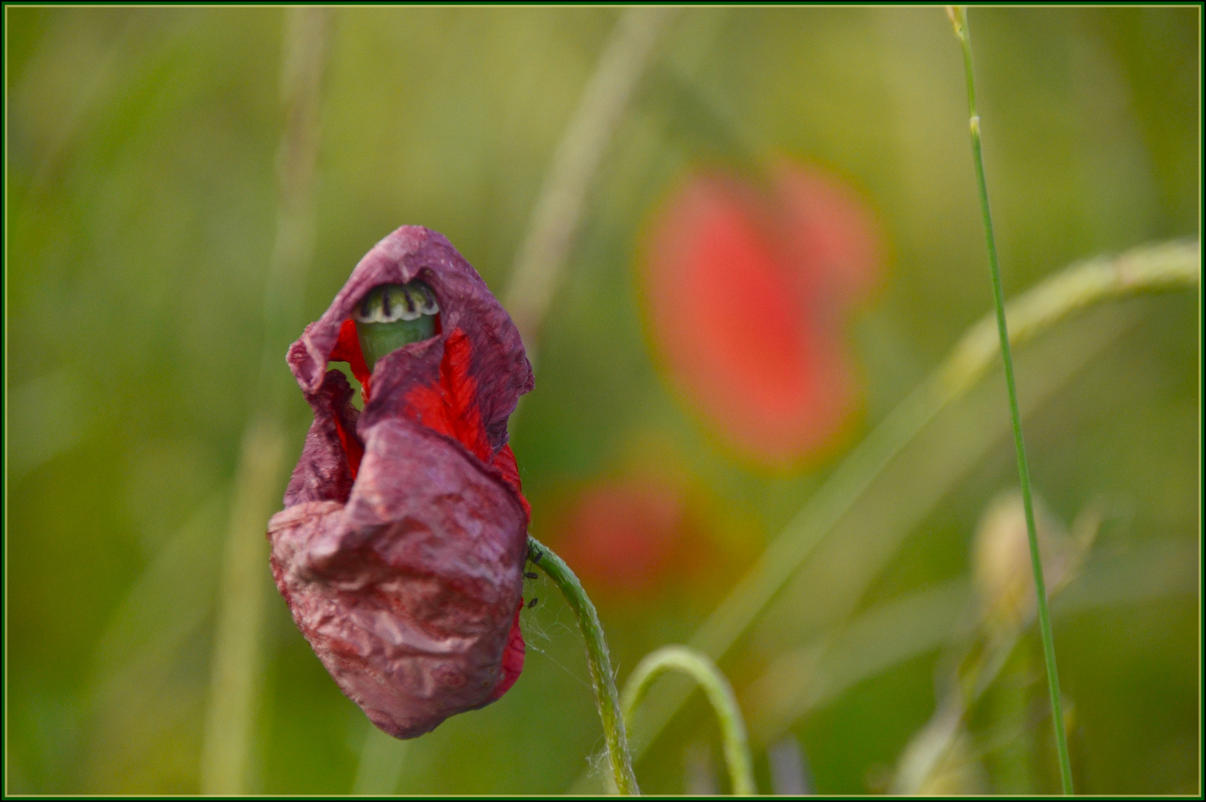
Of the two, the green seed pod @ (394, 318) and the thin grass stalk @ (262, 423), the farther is the thin grass stalk.
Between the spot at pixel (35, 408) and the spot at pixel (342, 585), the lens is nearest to the spot at pixel (342, 585).
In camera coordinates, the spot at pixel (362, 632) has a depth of 0.103 m.
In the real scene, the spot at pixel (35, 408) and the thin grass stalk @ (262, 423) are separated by 0.125 m, point to point.
